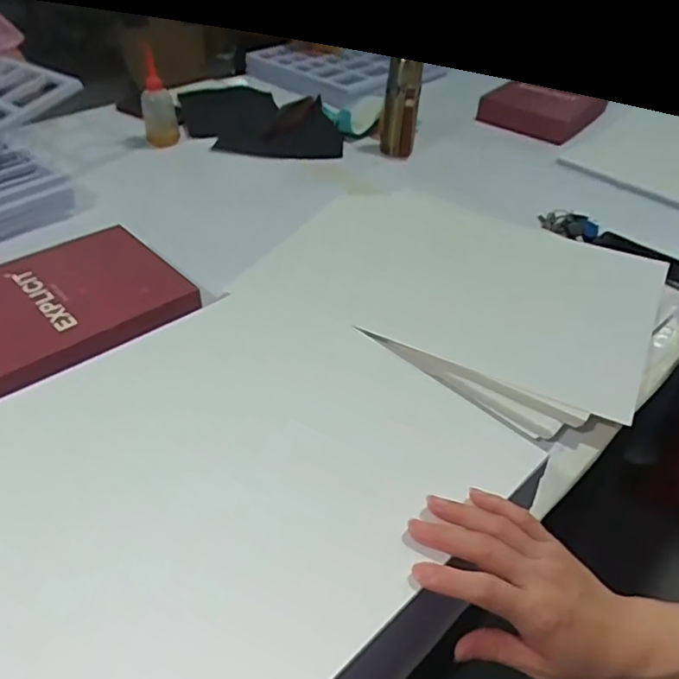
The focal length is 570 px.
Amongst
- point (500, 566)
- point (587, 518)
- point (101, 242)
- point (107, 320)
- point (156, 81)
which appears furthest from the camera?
point (587, 518)

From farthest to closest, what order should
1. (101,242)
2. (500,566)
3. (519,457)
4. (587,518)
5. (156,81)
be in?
(587,518) → (156,81) → (101,242) → (519,457) → (500,566)

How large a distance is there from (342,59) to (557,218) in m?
0.665

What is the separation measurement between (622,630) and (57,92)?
1.066 metres

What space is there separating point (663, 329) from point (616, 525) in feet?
2.618

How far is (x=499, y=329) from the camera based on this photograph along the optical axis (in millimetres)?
1016

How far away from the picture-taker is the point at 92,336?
63.0 centimetres

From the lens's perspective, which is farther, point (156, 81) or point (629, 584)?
point (629, 584)

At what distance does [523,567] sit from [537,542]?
0.091 ft

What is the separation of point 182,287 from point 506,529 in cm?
47.5

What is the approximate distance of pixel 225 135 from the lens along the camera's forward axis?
1.356 meters

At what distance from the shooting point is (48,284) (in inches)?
27.70

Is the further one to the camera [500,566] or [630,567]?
[630,567]

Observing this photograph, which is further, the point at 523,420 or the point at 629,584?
the point at 629,584

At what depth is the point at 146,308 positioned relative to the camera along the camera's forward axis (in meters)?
0.667

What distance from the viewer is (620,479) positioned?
133.3 centimetres

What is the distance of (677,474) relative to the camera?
51.14 inches

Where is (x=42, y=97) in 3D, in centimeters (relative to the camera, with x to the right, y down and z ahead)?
(-49.8, -40.7, 95.1)

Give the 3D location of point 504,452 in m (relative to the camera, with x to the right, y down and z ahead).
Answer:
(0.164, 0.112, 0.561)

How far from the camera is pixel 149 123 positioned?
1.115m

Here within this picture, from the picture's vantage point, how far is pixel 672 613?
37.8 cm

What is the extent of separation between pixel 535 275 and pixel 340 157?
0.477 metres

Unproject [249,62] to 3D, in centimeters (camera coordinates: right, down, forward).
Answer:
(-23.4, -71.8, 147.1)
